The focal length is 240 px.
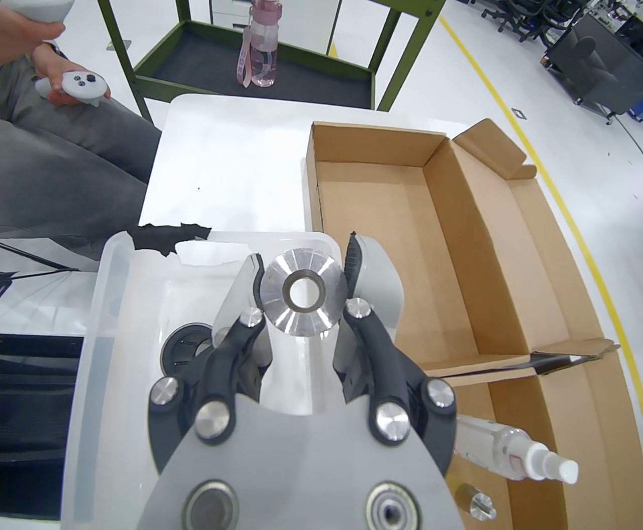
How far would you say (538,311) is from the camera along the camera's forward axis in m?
0.29

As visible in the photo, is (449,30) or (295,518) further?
(449,30)

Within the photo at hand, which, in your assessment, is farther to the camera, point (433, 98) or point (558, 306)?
point (433, 98)

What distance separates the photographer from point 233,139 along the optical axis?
0.38m

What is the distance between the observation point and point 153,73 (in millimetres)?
642

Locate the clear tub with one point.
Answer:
(116,261)

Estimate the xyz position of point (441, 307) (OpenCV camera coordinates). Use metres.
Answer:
(0.169, 0.071, 0.316)

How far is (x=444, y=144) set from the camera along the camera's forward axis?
1.188ft

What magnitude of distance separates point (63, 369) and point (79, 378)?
1.907 ft

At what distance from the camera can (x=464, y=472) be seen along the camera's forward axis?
24.5 cm

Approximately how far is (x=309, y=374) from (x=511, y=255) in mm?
301

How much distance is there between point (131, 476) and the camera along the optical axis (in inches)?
8.06

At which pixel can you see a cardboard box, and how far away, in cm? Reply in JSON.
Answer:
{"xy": [391, 212], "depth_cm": 36.4}

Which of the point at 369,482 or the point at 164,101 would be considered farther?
the point at 164,101

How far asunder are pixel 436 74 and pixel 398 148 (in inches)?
80.52

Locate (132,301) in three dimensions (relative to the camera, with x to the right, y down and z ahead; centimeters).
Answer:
(-20.5, 5.2, 26.3)

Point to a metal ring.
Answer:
(301, 323)

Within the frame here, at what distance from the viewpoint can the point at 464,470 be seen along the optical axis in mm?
246

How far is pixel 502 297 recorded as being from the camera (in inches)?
10.73

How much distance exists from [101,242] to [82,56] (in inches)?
66.18
